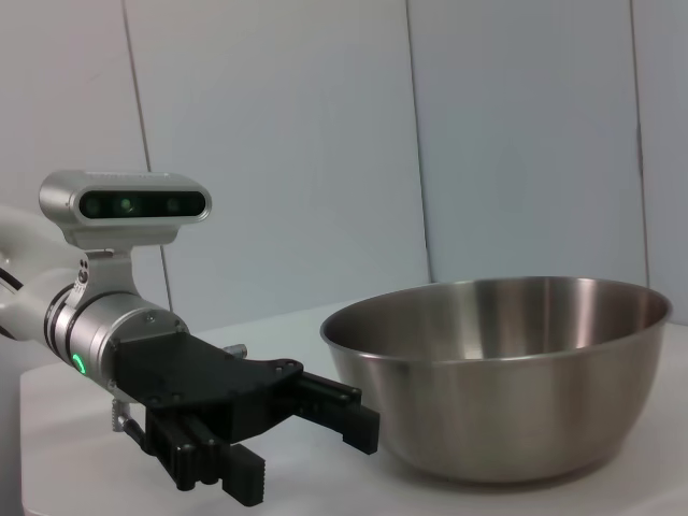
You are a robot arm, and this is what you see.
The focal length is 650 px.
the spot at pixel (528, 292) distance to camera = 49.8 cm
dist the spot at pixel (528, 292) to the bowl @ (495, 377) = 17.5 cm
the bowl @ (495, 377) z-depth = 33.8 cm
the spot at pixel (622, 244) z distance from camera = 70.3 cm
the spot at pixel (656, 45) observed depth = 62.4 cm
distance from the spot at pixel (622, 244) to the spot at pixel (470, 157) = 26.7 cm
depth reading for the spot at pixel (514, 378) = 33.6 cm
